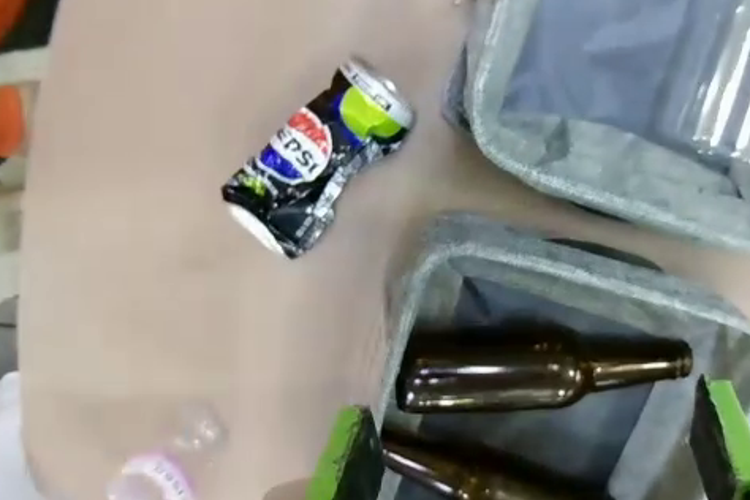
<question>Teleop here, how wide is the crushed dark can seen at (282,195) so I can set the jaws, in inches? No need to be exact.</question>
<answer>2</answer>
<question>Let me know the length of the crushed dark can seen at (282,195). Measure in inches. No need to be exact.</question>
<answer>5</answer>
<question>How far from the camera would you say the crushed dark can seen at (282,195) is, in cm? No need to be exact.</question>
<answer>34</answer>
